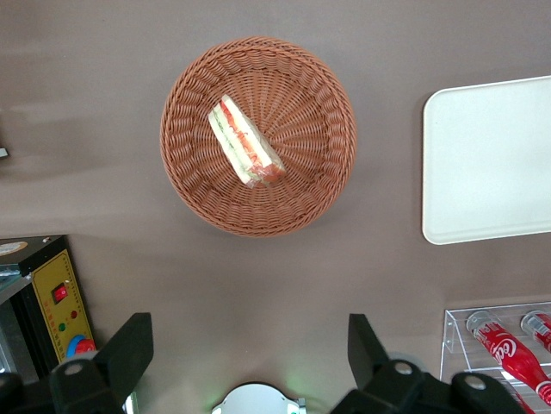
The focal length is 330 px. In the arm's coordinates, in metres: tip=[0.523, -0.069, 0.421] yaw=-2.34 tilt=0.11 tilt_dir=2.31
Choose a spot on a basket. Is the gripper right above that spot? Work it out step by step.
Basket: pixel (319, 186)
Going straight down, the gripper lands at: (270, 174)
Gap right in the image ~ 0.080 m
Gap up in the image ~ -0.017 m
Image right, in the arm's axes = (cos(yaw), sin(yaw)) = (cos(-2.34), sin(-2.34)) = (-0.696, -0.718)
Image up, in the arm's axes = (-sin(yaw), cos(yaw)) = (0.718, -0.696)
Move = gap right * image right + gap up * image up = 0.080 * (-0.696, -0.718) + (-0.017) * (0.718, -0.696) = (-0.068, -0.046) m
Goal = tip + move = (0.523, -0.069) + (-0.068, -0.046) = (0.455, -0.115) m
Distance to move = sqrt((-0.068)**2 + (-0.046)**2) = 0.082 m
Lined up (within 0.02 m)? 0.082 >= 0.02, so no
